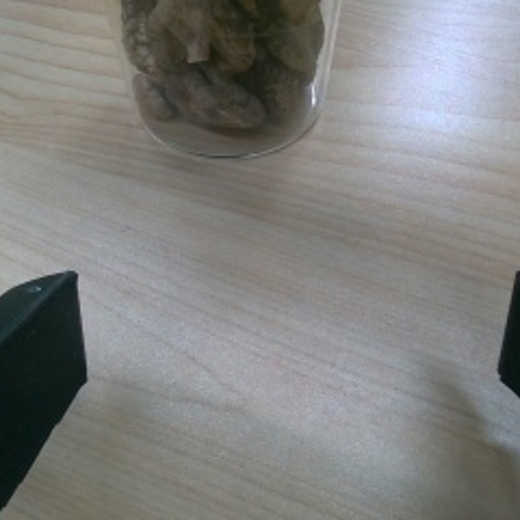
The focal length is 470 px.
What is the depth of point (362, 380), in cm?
10.9
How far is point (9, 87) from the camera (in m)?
0.161
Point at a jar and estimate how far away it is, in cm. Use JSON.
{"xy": [226, 59], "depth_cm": 11.8}
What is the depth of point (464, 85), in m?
0.164
